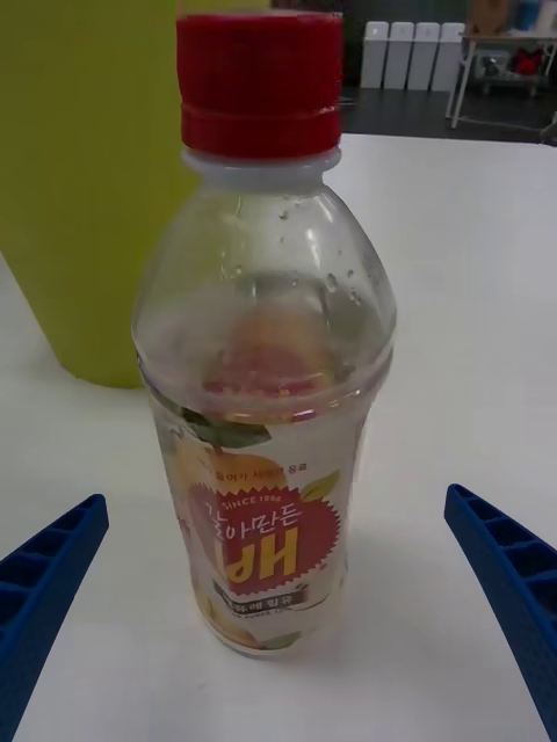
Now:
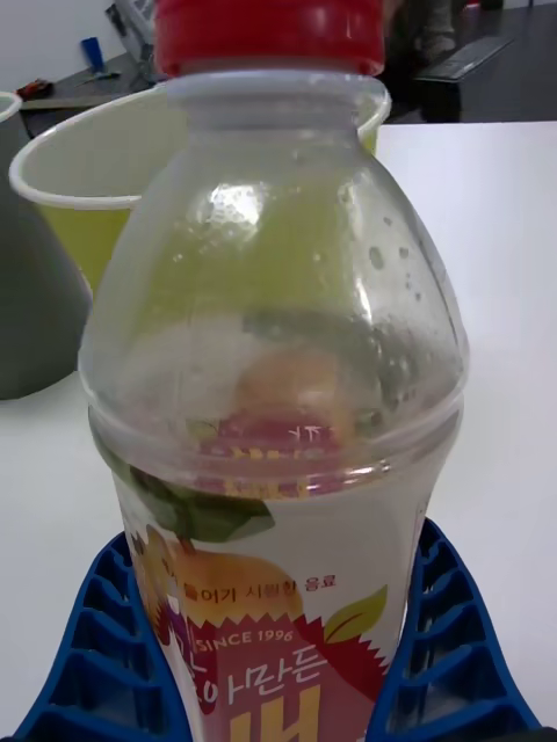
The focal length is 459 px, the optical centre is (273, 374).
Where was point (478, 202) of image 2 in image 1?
[356, 182]
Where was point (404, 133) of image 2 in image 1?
hidden
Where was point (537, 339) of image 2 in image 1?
[419, 273]
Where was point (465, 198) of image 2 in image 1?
[344, 179]
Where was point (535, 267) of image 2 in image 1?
[410, 225]
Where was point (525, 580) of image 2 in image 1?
[435, 452]
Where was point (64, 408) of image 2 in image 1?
out of view
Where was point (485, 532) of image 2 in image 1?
[393, 418]
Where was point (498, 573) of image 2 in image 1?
[409, 449]
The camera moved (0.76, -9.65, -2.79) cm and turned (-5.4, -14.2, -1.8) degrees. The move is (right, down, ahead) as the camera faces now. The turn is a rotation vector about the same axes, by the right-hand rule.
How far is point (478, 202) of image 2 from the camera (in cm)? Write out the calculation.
Same point in image 1: (356, 182)
Lens distortion: small
Corrected for the turn = (356, 182) rotated by (5.4, 14.2, 1.8) degrees = (497, 114)
Disparity in y = 114 − 202 = -88 px
Pixels from centre = 114 − 374 = -260 px
Depth = (focal length × move down − pixels from centre × move ahead) ÷ disparity = (459 × (-9.65) − (-260) × (-2.79)) ÷ (-88) = (-4429.35 − 725.4) ÷ (-88) = -5154.75 ÷ (-88) = 58.6 cm
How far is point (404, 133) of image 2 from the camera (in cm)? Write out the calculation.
Same point in image 1: hidden, so can't triangulate
Depth ≈ 81.2 cm
